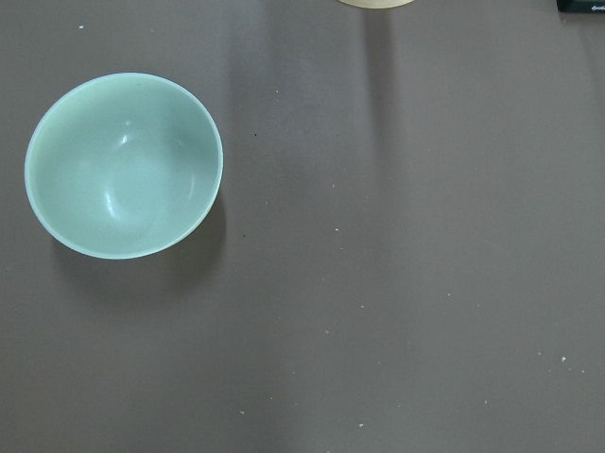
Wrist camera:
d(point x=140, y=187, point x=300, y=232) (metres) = 0.135
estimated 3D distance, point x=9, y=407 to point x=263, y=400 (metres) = 0.185
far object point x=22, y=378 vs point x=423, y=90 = point x=423, y=90
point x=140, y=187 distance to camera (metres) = 0.355
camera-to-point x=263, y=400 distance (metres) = 0.327
